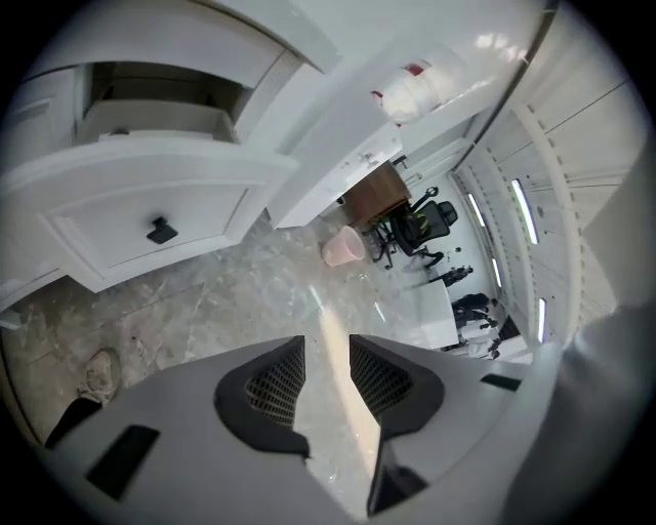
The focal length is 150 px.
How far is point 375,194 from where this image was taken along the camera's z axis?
4.905 ft

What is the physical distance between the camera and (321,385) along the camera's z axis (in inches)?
30.84

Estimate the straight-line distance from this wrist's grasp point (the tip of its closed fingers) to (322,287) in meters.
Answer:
0.997

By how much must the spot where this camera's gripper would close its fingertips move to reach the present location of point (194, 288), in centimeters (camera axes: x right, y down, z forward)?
(-56.5, 5.5, 41.9)

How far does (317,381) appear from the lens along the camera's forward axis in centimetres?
77.2

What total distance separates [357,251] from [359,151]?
2.473 ft

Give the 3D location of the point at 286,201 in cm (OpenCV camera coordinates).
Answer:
(-23.6, -35.4, 84.5)

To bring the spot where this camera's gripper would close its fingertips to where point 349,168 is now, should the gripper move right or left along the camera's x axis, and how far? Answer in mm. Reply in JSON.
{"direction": "right", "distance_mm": 99}

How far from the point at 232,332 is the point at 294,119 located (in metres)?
1.144

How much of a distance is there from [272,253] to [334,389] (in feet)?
3.102

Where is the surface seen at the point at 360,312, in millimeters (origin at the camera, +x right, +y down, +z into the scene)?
(291, 439, 1323)

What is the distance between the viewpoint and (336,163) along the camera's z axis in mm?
629

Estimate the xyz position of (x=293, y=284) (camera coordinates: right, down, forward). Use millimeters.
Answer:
(-206, 133, 927)

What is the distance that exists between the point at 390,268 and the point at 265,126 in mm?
2154

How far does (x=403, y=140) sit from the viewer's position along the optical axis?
1.409 meters

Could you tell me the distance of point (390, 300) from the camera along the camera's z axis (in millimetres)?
1901

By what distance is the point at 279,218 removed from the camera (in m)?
0.910

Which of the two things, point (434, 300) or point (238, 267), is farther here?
point (434, 300)

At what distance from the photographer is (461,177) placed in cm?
393.8

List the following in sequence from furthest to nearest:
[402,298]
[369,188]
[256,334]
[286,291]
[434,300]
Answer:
[434,300], [402,298], [369,188], [286,291], [256,334]

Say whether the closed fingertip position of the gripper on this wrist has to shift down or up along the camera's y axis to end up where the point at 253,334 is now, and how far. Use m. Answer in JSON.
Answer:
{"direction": "down", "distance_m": 0.284}

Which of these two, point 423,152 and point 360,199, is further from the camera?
point 423,152

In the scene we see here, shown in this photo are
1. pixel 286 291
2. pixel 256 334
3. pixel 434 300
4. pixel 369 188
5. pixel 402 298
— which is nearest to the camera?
pixel 256 334

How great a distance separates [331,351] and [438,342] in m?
3.276

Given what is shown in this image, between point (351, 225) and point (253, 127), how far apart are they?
4.397 feet

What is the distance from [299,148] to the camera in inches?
27.94

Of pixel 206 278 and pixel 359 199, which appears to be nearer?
pixel 206 278
